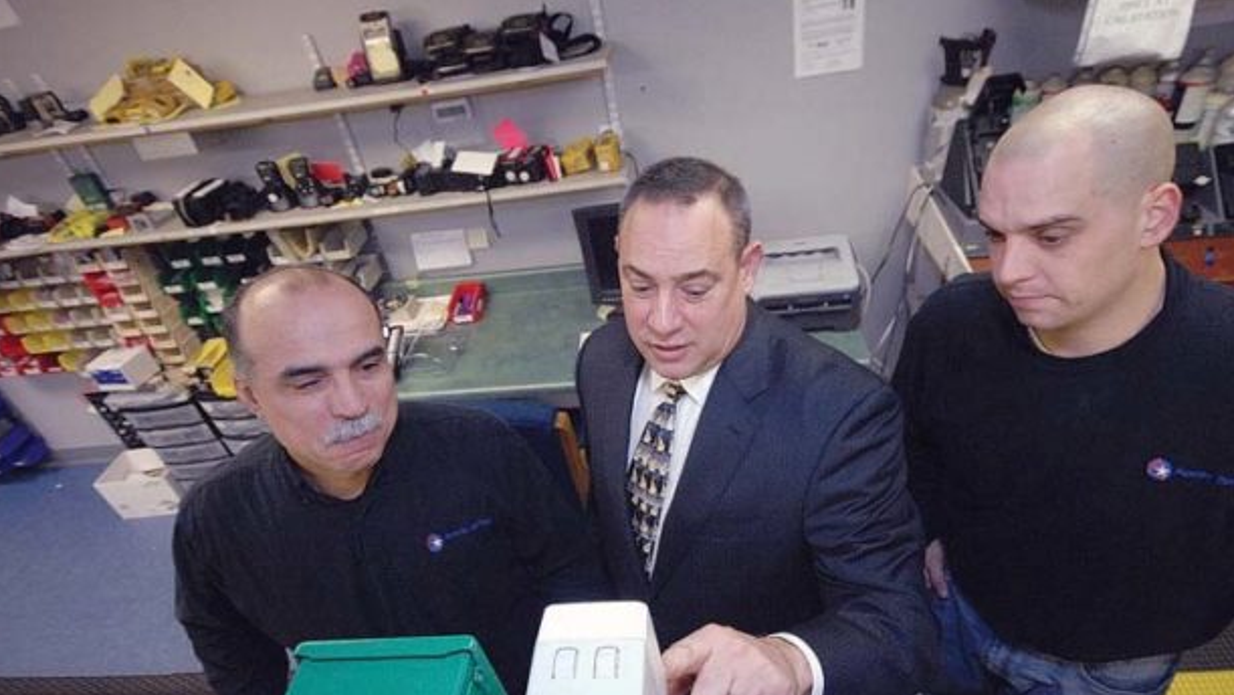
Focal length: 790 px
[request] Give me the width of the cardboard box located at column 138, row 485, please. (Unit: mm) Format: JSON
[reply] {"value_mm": 264}
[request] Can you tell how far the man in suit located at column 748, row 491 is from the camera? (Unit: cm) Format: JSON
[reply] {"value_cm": 104.7}
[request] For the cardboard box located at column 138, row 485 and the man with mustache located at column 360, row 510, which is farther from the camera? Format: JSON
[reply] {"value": "cardboard box"}
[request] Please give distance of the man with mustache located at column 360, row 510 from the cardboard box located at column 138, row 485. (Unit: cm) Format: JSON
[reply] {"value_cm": 185.2}
